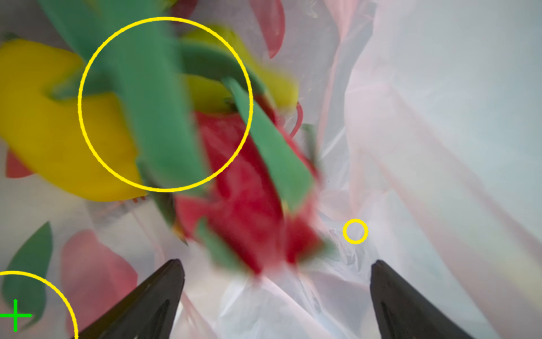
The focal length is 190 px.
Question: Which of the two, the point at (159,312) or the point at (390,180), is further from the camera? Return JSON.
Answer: {"estimate": "point at (390,180)"}

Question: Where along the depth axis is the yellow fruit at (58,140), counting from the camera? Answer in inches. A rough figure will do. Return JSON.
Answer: {"estimate_in": 3}

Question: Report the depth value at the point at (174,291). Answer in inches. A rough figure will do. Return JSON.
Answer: {"estimate_in": 4}

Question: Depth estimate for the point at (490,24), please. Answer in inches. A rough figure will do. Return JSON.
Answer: {"estimate_in": 11}

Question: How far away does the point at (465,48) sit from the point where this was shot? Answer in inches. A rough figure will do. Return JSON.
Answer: {"estimate_in": 12}

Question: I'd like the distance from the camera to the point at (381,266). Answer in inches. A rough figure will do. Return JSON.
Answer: {"estimate_in": 3}

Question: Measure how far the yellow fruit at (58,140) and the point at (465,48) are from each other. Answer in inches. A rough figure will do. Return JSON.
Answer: {"estimate_in": 20}

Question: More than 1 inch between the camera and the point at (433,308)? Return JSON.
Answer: {"estimate": true}

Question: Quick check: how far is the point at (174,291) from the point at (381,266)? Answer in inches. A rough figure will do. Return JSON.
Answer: {"estimate_in": 4}

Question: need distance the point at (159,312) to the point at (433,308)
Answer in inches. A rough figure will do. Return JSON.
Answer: {"estimate_in": 4}

